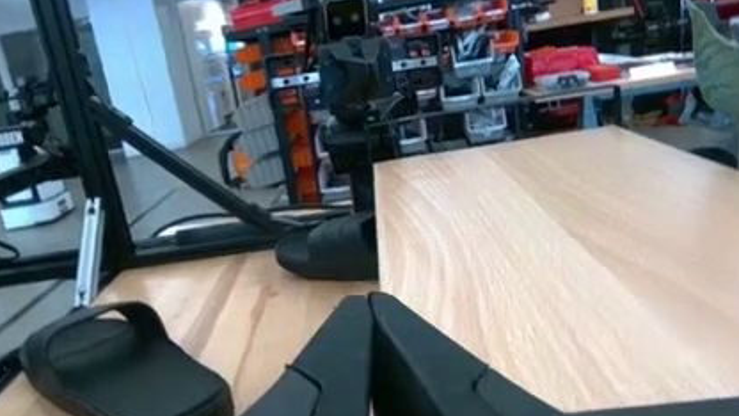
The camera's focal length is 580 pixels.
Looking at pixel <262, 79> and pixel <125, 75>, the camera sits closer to pixel <262, 79>.
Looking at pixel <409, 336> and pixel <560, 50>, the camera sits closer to pixel <409, 336>.
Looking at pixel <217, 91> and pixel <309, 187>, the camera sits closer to pixel <309, 187>.
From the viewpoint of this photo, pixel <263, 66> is 2.43m away.
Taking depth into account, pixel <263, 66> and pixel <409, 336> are 2.47m apart.
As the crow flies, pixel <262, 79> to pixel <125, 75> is 2.41m.
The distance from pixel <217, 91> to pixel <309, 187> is 2.43m.
